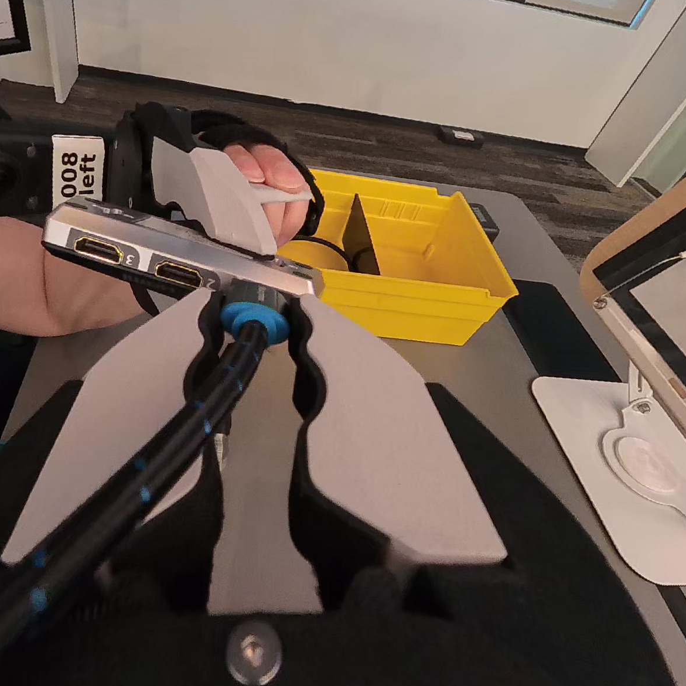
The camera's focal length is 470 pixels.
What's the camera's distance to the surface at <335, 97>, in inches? Roughly 113.6 in
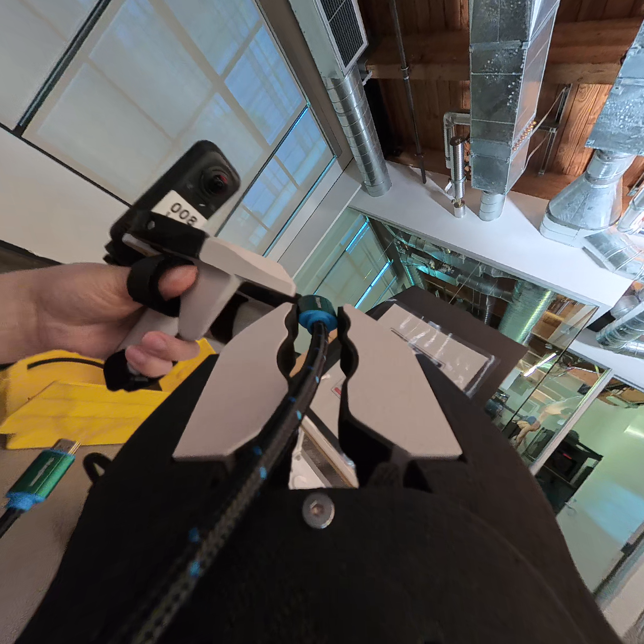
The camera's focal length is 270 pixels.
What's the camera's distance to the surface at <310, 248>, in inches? Roughly 142.8 in
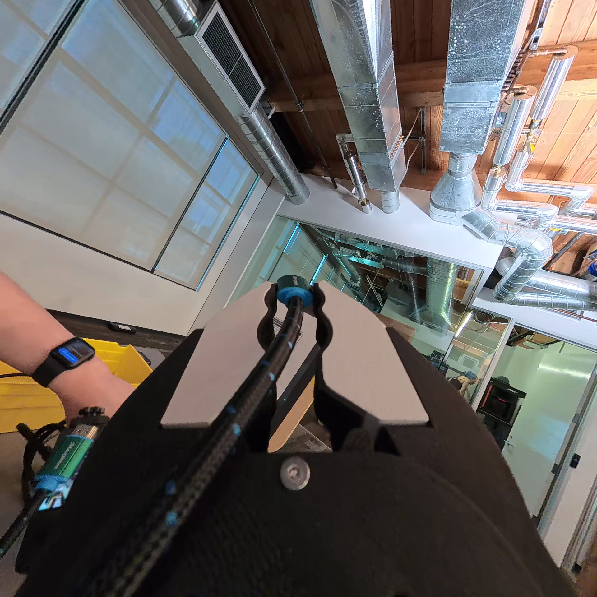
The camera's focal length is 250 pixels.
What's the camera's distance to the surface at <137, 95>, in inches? Roughly 97.1 in
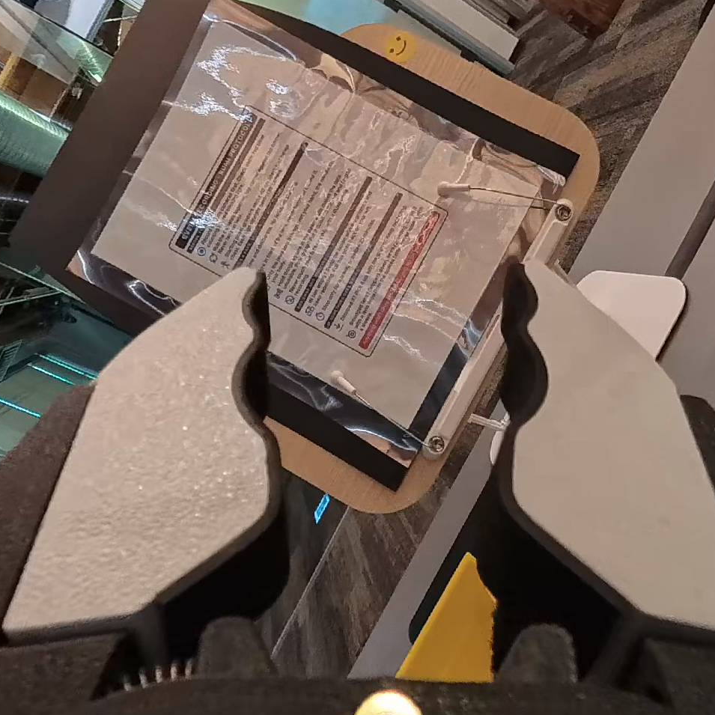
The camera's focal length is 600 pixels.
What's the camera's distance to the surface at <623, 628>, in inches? Roughly 2.5 in
